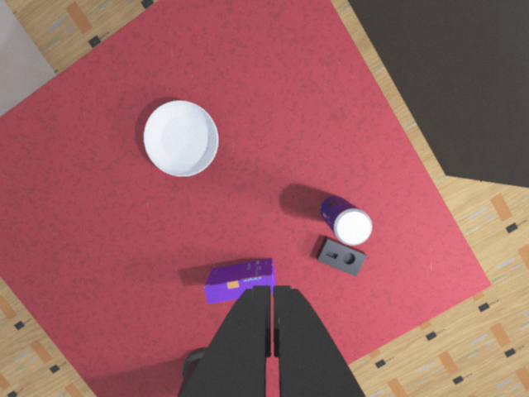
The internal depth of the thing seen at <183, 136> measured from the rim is 2.8cm.
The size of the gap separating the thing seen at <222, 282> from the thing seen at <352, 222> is 11.9cm.
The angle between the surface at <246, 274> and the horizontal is 90°.
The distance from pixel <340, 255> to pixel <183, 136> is 34.9cm.
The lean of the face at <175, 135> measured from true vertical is 90°.
